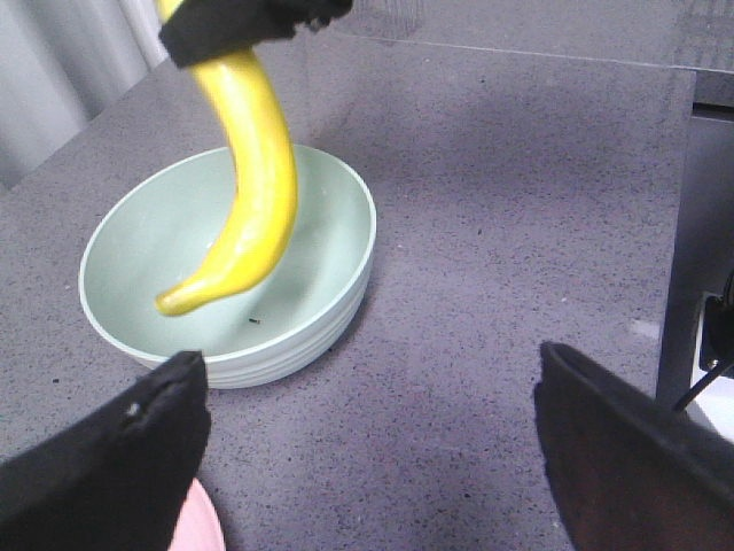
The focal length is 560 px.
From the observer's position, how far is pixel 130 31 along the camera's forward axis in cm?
67.6

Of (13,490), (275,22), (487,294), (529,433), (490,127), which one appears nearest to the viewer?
(13,490)

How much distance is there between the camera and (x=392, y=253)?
474mm

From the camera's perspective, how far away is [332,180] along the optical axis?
16.47 inches

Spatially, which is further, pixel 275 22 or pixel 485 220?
pixel 485 220

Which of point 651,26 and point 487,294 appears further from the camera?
point 651,26

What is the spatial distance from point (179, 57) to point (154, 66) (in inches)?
20.84

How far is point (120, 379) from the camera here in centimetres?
41.5

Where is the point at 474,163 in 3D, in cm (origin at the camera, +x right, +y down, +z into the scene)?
(10.2, -8.6, 54.4)

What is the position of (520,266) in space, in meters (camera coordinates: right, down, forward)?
(0.121, 0.011, 0.451)

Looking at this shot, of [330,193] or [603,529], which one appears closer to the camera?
[603,529]

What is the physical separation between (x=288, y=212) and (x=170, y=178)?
0.18 meters

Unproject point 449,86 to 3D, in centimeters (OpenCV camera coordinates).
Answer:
(9.1, -18.6, 63.8)

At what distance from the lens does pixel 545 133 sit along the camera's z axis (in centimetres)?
56.3

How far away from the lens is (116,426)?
0.08 m

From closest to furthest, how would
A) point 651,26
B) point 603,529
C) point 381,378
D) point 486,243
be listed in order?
point 603,529 < point 381,378 < point 486,243 < point 651,26

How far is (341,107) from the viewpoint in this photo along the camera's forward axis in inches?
24.83

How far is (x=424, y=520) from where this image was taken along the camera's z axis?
1.086 ft

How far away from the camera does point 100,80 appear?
0.67 m

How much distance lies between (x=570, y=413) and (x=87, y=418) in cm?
7.6

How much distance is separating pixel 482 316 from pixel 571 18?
1.561 feet

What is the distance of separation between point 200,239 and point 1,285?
18.7cm

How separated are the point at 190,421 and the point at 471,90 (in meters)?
0.58
